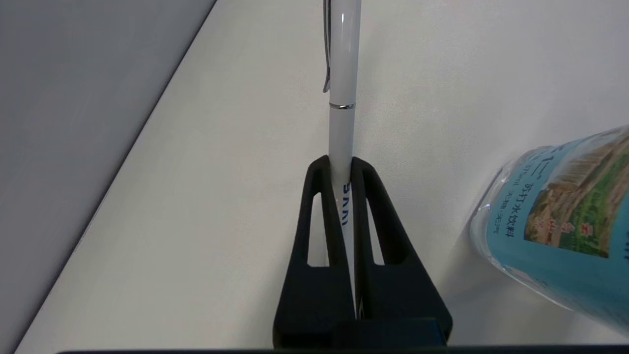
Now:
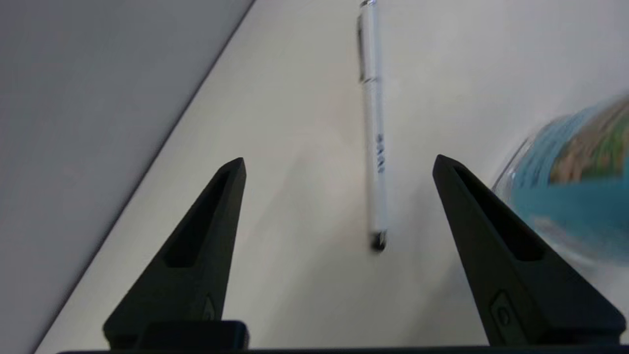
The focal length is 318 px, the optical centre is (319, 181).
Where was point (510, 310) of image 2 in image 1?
on the gripper
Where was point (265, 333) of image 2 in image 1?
out of view
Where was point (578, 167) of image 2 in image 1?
[556, 230]
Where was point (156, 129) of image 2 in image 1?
[88, 180]
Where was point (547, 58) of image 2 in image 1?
[518, 78]
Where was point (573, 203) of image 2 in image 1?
[552, 270]
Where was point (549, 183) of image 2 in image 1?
[526, 239]
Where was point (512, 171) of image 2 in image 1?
[487, 206]
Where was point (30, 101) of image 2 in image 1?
out of view
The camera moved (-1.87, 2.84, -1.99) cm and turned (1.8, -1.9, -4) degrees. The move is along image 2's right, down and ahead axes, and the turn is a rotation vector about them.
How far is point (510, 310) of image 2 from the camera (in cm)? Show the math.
In image 1: it moves with the camera, so can't triangulate
Estimated depth ≈ 7.5 cm
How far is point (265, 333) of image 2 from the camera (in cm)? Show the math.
In image 1: out of view, so can't triangulate
Estimated depth ≈ 18.7 cm
